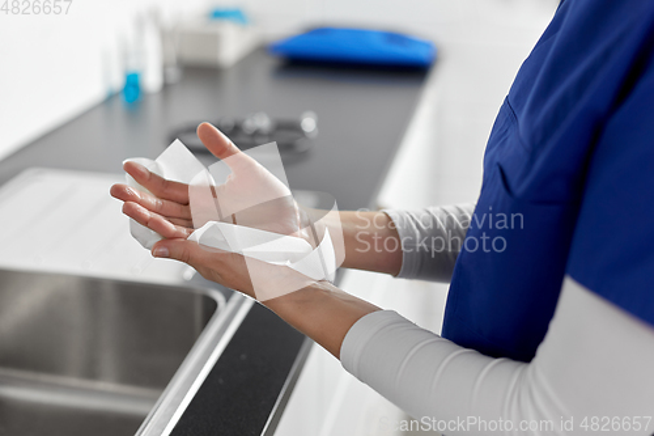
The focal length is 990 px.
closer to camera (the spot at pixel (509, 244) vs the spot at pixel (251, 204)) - The spot at pixel (509, 244).
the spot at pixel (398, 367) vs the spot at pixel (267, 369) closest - The spot at pixel (398, 367).
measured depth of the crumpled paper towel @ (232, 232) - 840 mm.
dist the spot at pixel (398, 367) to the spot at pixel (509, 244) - 123 mm.
